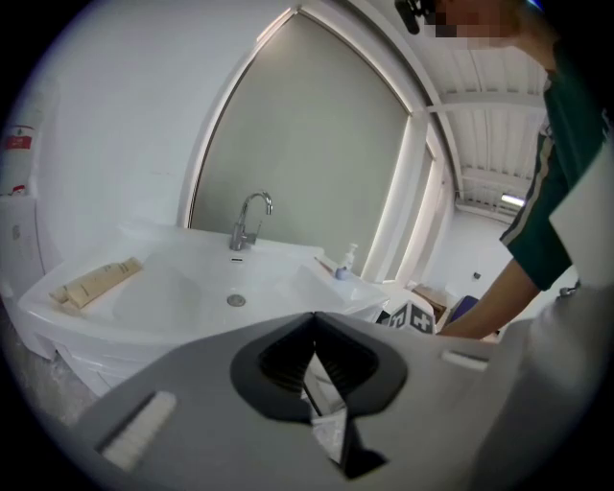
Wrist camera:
In this image, the depth of the spot at x=200, y=268 is roughly 45 centimetres.
The spot at x=204, y=328 has a depth from the camera of 32 centimetres.
The z-distance from the camera to the spot at x=413, y=160 is 118 centimetres.
distance from the spot at x=408, y=297 to the spot at x=413, y=160 is roughly 145 centimetres
Along the camera's viewing axis, the spot at x=217, y=172 is 59 centimetres out.
From the camera, the spot at x=434, y=210 is more distant than the spot at x=408, y=297 by 44 centimetres.
The spot at x=249, y=164 sits 66 centimetres from the camera.
